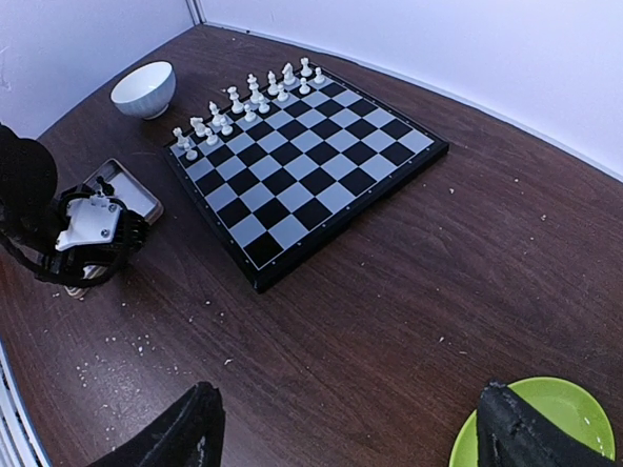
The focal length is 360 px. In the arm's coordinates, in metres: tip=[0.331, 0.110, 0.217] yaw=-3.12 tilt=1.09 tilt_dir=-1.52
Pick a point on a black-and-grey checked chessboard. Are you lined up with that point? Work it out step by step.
Black-and-grey checked chessboard: pixel (281, 183)
Going straight down, the gripper lands at: (362, 435)
Gap right in the picture ≈ -0.082 m
Gap up in the picture ≈ 0.261 m
Picture right, in the arm's axes = (cos(yaw), sin(yaw)) = (cos(-3.12), sin(-3.12)) = (-1.000, -0.022)
Picture up, in the arm's axes = (-sin(yaw), cos(yaw)) = (0.022, -1.000)
Move = gap right × picture right + gap up × picture up = -0.082 × (-1.000, -0.022) + 0.261 × (0.022, -1.000) = (0.088, -0.259) m
Target = tip + move = (0.331, 0.110) + (0.088, -0.259) = (0.419, -0.149) m
Distance to move = √(0.088² + (-0.259)²) = 0.274 m
Lined up (within 0.02 m)? 0.274 ≥ 0.02, so no
